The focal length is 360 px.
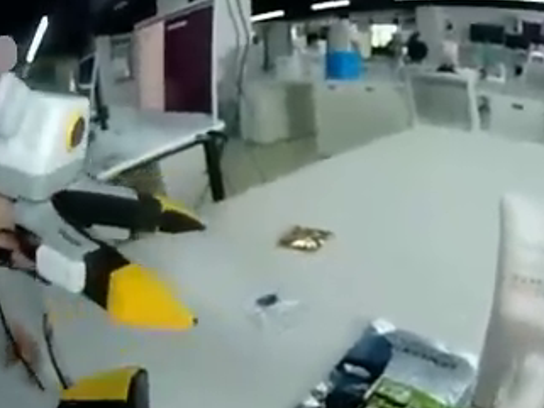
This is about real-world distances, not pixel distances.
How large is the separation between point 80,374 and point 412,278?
0.39m

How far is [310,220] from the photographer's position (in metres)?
0.56

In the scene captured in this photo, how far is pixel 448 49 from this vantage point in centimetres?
419.7

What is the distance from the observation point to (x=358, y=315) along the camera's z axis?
0.34 meters

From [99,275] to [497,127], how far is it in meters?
2.43

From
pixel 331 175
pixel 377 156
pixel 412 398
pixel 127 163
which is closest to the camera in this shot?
pixel 412 398

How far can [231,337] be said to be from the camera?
0.34 metres

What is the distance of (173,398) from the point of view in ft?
0.92

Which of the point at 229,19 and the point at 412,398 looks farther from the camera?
the point at 229,19

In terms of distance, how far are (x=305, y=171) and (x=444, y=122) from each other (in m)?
1.49

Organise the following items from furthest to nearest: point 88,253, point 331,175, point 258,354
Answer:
point 331,175 > point 258,354 > point 88,253

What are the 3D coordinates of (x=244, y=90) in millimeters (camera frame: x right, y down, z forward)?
(-325, -1208, 3743)

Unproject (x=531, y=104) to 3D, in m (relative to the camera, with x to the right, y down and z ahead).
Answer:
(1.585, -0.662, 1.767)

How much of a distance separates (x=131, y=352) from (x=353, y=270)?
276mm

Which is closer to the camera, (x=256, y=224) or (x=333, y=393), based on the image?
(x=333, y=393)

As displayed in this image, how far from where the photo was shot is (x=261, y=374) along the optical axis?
294 mm

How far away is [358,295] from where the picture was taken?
37.5 cm

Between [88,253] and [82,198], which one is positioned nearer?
[88,253]

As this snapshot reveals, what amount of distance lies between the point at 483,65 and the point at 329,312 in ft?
16.39

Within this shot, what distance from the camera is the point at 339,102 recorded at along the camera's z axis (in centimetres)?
285.0

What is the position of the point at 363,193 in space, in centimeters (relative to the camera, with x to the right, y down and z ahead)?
(16.3, -1.9, 63.1)

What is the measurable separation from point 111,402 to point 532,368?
16.9 centimetres

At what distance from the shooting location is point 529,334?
0.14 meters
